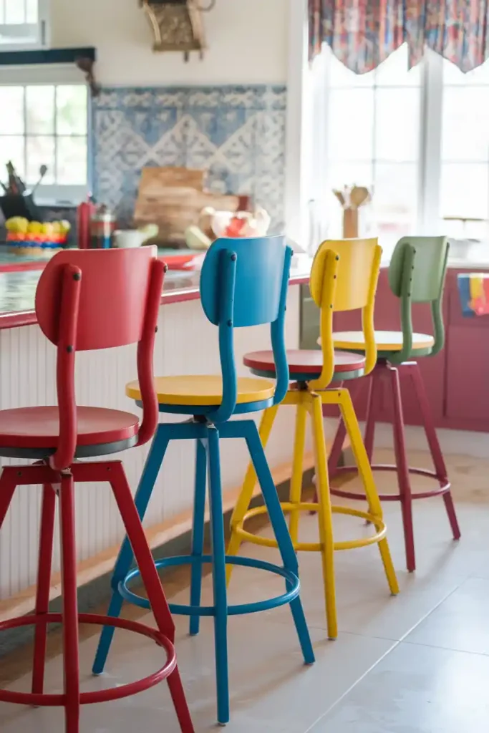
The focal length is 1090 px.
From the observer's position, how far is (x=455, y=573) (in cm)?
351

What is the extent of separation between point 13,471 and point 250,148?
3771mm

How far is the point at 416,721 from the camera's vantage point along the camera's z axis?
2.46m

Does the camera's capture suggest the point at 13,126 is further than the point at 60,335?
Yes

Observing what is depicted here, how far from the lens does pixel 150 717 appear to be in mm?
2471

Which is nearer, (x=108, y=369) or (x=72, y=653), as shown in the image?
(x=72, y=653)

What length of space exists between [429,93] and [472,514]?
2.30 metres

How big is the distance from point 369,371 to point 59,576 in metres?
1.10

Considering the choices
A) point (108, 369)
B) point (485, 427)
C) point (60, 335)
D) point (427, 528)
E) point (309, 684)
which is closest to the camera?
point (60, 335)

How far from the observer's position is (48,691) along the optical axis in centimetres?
258

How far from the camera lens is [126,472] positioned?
3.30 m

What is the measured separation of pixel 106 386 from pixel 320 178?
2845mm

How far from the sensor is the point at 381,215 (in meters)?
5.65

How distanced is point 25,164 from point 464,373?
273 centimetres

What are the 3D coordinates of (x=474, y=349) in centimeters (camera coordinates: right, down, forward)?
(109, -8, 518)

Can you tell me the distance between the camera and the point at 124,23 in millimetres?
5789

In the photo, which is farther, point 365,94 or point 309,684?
point 365,94

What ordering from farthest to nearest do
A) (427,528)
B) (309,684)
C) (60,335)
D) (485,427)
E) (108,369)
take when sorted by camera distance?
(485,427), (427,528), (108,369), (309,684), (60,335)

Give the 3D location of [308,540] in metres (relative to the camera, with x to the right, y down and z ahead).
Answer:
(0.23, 0.61, 3.84)

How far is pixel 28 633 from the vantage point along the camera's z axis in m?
2.89

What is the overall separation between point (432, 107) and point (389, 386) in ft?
4.65

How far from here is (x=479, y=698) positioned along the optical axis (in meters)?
2.59

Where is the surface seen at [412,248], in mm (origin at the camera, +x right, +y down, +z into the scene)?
(558, -393, 3643)
